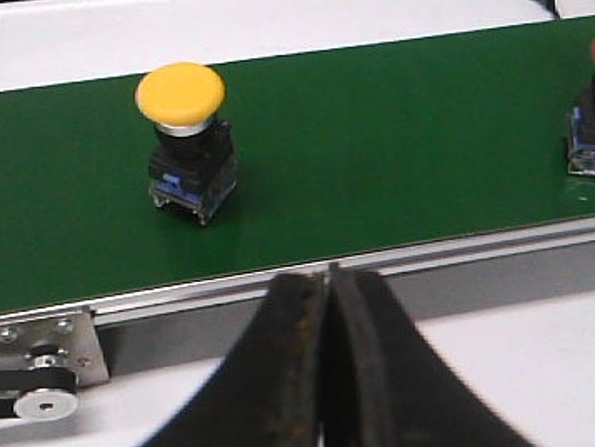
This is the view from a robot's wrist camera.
Question: Determine the additional camera distance of the point at column 404, row 14 over the point at column 470, row 322. In cm, please. Number only.
Answer: 15.9

Question: What's the distance to the point at column 62, row 172 from the camera position in cm? Number only.
Answer: 42.7

Question: Can you measure the point at column 470, row 322 to the point at column 540, row 324 in cm? Number only.
Answer: 3.8

Question: Depth-wise, which is further back, the point at column 4, row 37 or the point at column 182, row 334?
Answer: point at column 4, row 37

Question: What depth would a depth sensor at the camera report for the point at column 440, row 229 in cm? Number only.
Answer: 40.0

Question: The point at column 540, row 324 — depth in cm? Number only.
Answer: 44.9

